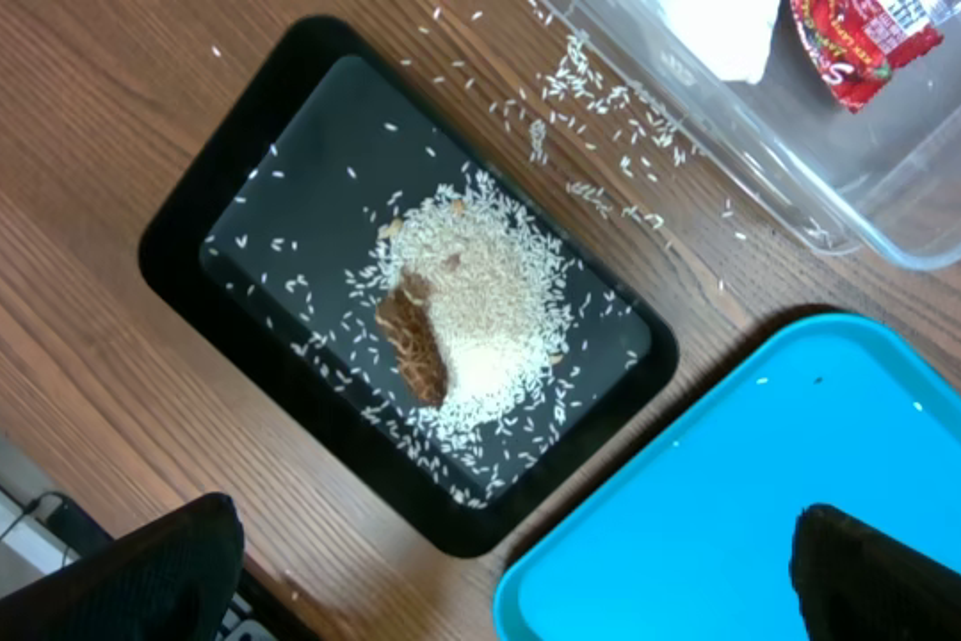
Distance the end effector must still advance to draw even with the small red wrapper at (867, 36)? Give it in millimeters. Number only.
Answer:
241
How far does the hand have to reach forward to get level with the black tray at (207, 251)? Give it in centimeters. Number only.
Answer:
26.9
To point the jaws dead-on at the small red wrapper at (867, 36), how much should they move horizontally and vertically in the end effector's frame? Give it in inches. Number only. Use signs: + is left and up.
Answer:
[-6.7, +2.9]
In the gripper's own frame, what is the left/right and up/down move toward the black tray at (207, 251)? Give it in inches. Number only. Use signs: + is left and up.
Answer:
[+7.6, -1.8]
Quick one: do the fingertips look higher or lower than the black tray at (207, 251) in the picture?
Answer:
lower
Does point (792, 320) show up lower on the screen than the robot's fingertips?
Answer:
no
